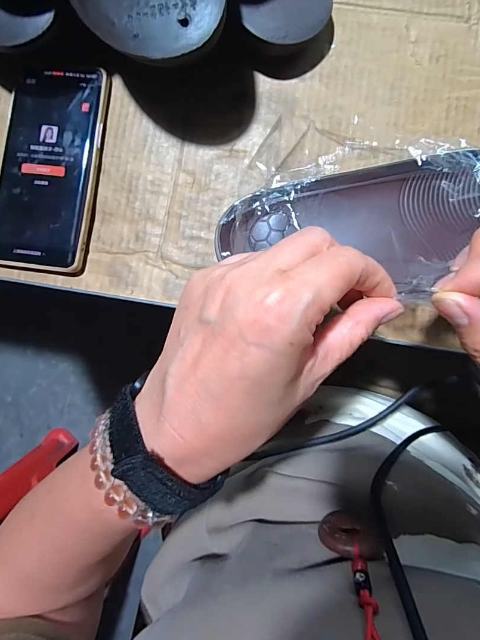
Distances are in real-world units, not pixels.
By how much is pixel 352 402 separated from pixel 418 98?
0.889ft

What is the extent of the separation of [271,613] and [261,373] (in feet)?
0.388

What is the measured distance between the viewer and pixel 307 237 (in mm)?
155

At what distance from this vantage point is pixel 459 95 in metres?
0.238

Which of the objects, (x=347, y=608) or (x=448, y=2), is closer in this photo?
(x=347, y=608)

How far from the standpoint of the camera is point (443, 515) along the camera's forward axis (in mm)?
257

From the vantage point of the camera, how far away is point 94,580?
0.251 m

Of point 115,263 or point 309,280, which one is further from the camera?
point 115,263

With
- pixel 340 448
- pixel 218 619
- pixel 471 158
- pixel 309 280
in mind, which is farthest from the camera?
pixel 340 448

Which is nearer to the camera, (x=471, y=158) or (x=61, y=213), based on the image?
(x=471, y=158)

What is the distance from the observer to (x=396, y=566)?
0.656ft

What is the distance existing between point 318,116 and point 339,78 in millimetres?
34

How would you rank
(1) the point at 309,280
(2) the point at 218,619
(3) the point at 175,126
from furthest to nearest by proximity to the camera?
(3) the point at 175,126 → (2) the point at 218,619 → (1) the point at 309,280

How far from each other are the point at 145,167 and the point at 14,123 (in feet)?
0.367

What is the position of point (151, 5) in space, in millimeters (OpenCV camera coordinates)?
(-52, -185, 184)

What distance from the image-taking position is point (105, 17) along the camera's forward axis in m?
0.194

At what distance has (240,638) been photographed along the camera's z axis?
0.172 metres

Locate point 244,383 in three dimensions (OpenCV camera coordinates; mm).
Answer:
(2, 23, 139)

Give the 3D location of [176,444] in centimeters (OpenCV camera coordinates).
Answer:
(-2.6, 4.9, 15.7)

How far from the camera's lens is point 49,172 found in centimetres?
27.0

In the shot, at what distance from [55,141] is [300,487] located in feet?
1.053

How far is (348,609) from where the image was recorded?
0.599 feet

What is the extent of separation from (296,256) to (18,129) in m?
0.269
